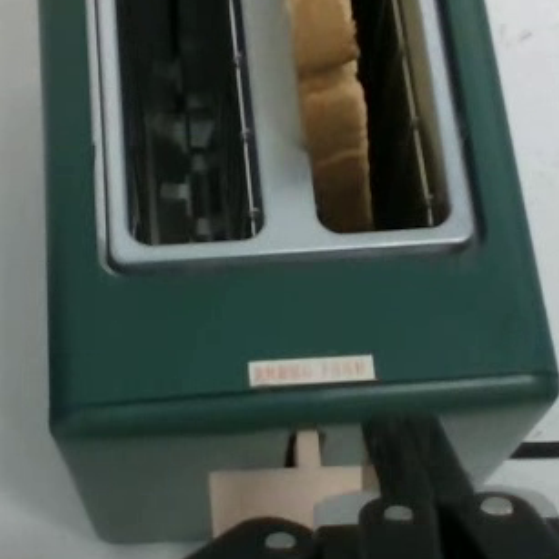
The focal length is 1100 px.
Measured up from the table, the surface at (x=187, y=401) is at 16 cm.
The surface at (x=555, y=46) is 0 cm above the table.
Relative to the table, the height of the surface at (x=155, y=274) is 16 cm.
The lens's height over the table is 41 cm.
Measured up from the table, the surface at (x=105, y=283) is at 16 cm.
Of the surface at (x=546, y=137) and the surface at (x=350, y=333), the surface at (x=546, y=137) is lower.
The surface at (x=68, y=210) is 16 cm above the table.
